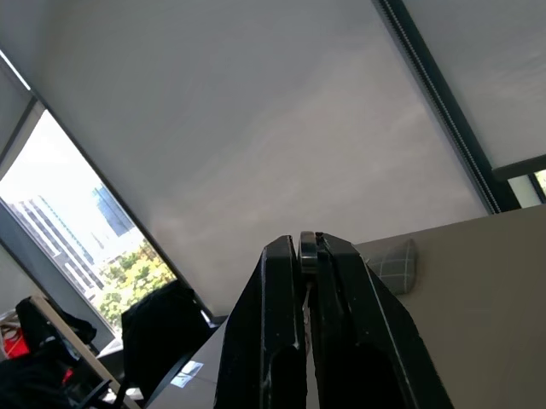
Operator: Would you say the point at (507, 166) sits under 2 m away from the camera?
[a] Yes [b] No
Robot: a
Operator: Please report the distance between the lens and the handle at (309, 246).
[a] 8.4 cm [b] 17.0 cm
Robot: a
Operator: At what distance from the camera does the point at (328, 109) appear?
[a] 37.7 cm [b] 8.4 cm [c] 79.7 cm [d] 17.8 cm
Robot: c
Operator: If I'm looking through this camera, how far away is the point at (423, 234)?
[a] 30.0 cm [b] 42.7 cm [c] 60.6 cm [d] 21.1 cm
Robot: c
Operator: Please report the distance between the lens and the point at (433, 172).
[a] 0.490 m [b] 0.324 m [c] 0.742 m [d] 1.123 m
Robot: c
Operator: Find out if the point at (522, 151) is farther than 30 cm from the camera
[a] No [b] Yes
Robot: b
